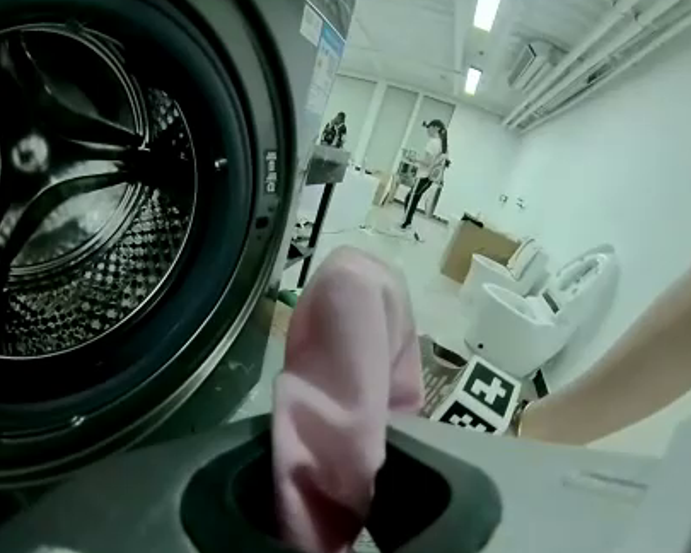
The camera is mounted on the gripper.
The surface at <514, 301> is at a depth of 61 in.
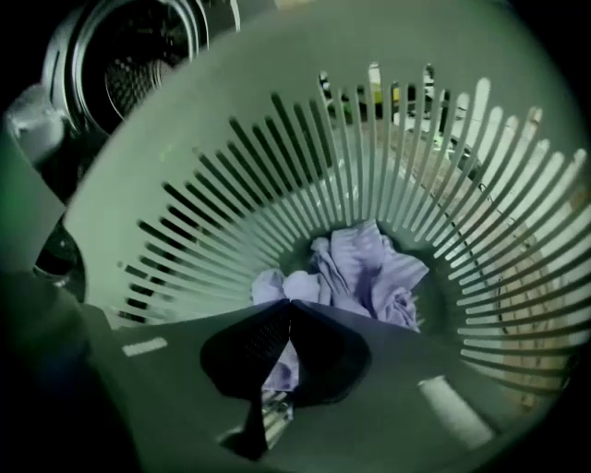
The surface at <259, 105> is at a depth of 3 in.
